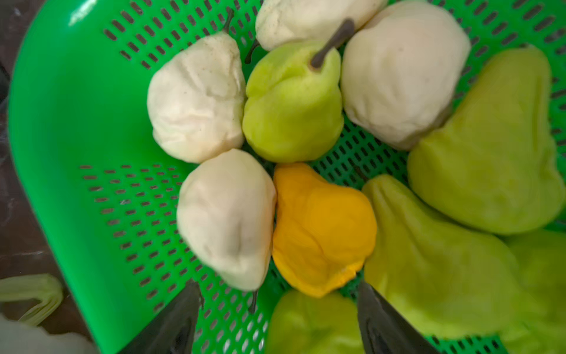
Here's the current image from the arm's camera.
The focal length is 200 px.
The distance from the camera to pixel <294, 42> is 12.6 centimeters.
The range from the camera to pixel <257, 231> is 12.1 centimeters.
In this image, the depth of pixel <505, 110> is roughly 9.6 centimeters.
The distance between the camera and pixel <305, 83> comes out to 10.6 centimeters.
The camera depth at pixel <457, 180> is 10.3 centimeters.
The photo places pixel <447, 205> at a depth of 11.0 centimeters.
